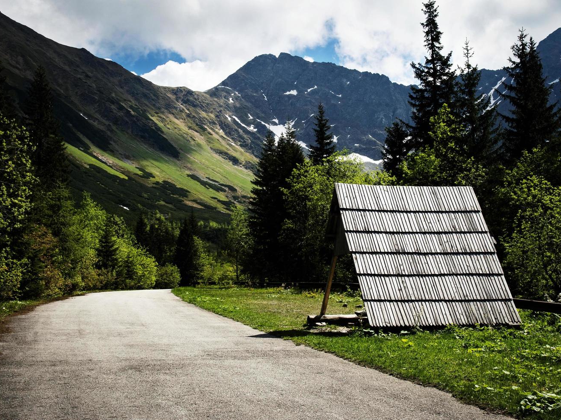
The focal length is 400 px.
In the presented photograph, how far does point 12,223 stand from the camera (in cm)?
2645

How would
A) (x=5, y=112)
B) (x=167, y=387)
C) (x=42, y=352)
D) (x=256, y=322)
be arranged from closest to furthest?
1. (x=167, y=387)
2. (x=42, y=352)
3. (x=256, y=322)
4. (x=5, y=112)

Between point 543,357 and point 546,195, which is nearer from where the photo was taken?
point 543,357

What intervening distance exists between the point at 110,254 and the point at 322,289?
45.3 meters

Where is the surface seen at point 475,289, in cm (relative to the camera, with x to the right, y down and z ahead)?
(615, 249, 1241)

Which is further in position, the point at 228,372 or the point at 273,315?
the point at 273,315

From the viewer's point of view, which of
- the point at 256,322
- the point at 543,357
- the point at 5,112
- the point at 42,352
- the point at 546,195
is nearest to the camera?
the point at 543,357

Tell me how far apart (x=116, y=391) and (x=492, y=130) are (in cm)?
3667

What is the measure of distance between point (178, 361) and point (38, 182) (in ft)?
88.6

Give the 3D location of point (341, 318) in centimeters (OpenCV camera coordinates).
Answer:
(213, 378, 1388)

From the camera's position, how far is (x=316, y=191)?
35.7 m

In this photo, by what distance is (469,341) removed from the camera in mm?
10044

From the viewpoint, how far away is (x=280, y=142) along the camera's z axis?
154 ft

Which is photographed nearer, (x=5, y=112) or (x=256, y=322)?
(x=256, y=322)

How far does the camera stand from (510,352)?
30.0 feet

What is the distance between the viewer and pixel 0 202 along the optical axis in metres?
21.3

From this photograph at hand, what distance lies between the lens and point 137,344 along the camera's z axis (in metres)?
11.4

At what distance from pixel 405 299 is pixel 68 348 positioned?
9.43m

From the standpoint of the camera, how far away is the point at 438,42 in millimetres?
35670

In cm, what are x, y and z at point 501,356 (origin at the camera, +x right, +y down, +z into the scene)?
(489, 324, 869)

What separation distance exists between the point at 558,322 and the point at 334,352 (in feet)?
26.1

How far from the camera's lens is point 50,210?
3999cm

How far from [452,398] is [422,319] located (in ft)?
18.3
